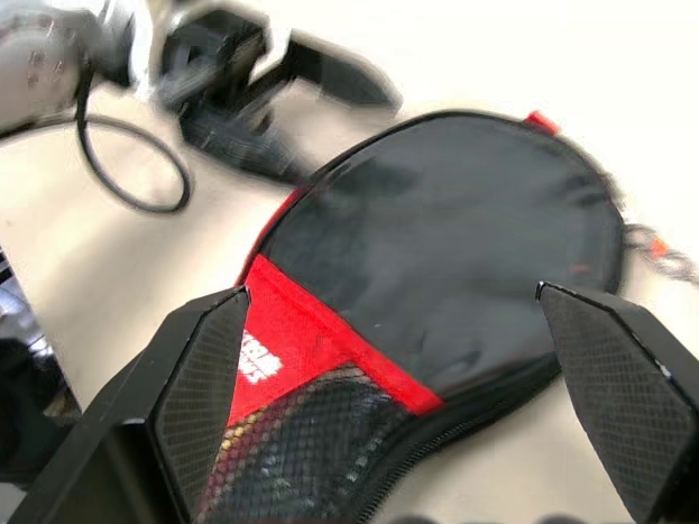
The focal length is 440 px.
viewer distance to point <669, 389> (m)	0.06
closer to camera (point <470, 238> vs point <339, 82>)	point <470, 238>
deeper of point <235, 373> and point <178, 415>	point <235, 373>
point <438, 320> depth (from camera) (m)	0.20
distance from camera to point <200, 212> (m)	0.29
measured distance point <200, 212> to point <178, 415> (m)	0.24
